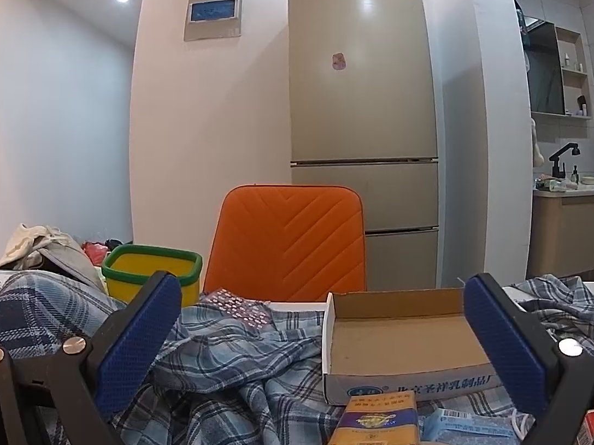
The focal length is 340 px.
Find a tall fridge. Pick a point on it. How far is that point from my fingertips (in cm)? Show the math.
Where the fingertips would meet: pixel (319, 264), depth ~ 13.1 cm
Tall fridge: pixel (359, 54), depth ~ 112.3 cm
Ahead = object depth - fingertip depth = 112.3 - 13.1 = 99.2 cm
Right of the fingertips ~ 13.9 cm
Down from the fingertips ~ -46.4 cm
Straight-line distance = sqrt(ahead**2 + right**2 + down**2) = sqrt(99.2**2 + 13.9**2 + (-46.4)**2) = 110.4 cm
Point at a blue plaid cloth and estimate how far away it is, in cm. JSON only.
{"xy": [228, 422], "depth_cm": 21.4}
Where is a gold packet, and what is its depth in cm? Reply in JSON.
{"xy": [377, 429], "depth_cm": 16.8}
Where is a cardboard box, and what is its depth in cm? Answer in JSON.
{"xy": [398, 340], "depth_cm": 36.8}
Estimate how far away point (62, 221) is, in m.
2.339
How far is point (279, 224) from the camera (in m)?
0.743
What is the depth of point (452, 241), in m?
1.564
